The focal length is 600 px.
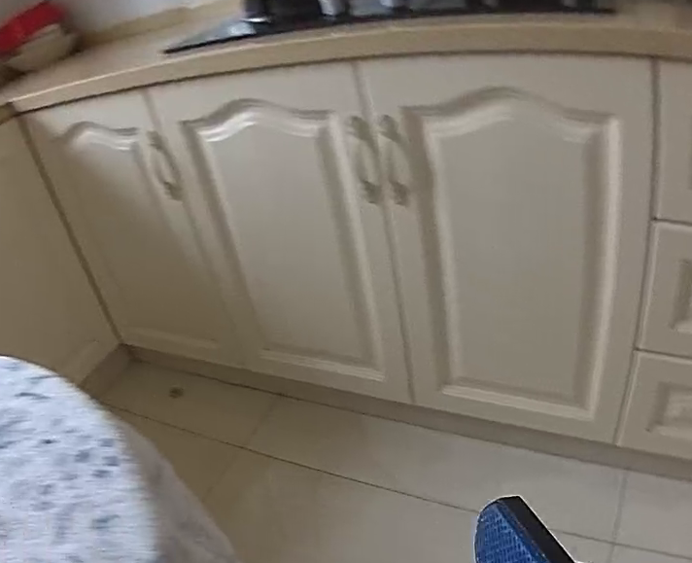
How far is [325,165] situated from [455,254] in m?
0.237

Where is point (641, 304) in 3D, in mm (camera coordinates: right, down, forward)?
(440, 25, 808)

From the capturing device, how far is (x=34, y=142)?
1.143 m

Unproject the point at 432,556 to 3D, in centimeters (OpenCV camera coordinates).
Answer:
(16.4, 45.7, 93.7)

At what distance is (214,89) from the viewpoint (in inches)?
35.40

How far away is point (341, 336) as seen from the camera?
1116 mm

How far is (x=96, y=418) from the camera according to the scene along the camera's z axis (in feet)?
1.106

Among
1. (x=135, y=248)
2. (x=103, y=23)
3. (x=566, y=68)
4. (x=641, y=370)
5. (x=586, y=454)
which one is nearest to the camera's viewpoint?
(x=566, y=68)

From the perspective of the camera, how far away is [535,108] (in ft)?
2.354

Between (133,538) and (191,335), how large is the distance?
3.545 ft

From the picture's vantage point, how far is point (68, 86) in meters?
1.009

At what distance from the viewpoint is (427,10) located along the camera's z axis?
791mm

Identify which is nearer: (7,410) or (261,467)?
(7,410)

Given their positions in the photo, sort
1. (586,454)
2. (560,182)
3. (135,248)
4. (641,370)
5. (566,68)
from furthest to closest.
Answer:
(135,248)
(586,454)
(641,370)
(560,182)
(566,68)

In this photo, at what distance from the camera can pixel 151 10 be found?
4.770 ft

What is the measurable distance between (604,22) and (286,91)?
0.461 m

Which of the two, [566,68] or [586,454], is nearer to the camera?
[566,68]

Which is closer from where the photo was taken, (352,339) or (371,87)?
(371,87)

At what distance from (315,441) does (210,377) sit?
355 mm

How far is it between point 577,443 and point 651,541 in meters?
0.235

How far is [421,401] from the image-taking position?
1120 mm

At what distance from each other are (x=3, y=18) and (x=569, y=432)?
186.1cm

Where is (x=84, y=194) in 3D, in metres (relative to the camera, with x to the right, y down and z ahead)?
(-0.547, -0.192, 1.178)
